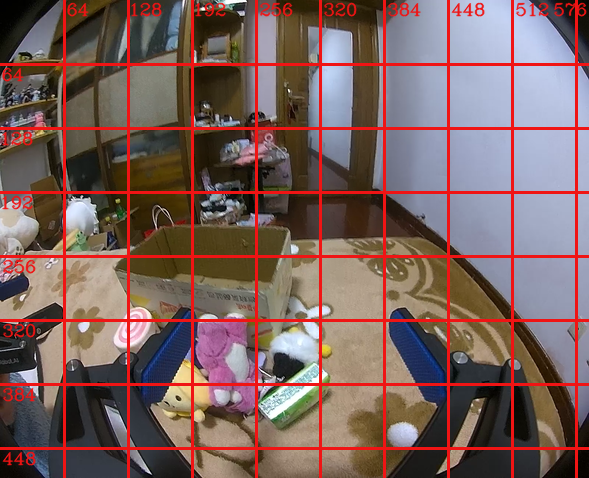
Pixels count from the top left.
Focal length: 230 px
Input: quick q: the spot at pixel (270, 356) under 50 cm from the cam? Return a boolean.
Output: True
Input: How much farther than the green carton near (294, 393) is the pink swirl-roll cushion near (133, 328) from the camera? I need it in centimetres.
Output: 6.1 cm more distance.
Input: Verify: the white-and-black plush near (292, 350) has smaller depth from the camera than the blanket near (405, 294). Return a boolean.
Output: True
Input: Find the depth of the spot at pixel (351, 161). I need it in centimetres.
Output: The camera is 198.5 cm from the spot at pixel (351, 161).
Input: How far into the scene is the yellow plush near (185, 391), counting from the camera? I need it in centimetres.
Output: I'd say 16.9 cm.
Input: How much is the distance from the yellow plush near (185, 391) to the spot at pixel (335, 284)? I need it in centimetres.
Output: The distance is about 29.6 cm.
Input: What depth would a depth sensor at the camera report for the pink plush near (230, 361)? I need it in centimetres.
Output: I'd estimate 20.1 cm.
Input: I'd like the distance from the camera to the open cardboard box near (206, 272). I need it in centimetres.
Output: It's roughly 41.2 cm from the lens.
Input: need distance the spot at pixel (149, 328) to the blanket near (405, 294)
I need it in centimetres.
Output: It comes to 40.1 cm.
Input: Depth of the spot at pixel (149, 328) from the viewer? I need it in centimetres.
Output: I'd say 25.2 cm.
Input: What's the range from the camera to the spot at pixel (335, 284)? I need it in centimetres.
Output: About 39.3 cm.
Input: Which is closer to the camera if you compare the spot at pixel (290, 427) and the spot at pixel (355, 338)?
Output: Looks like the spot at pixel (290, 427).
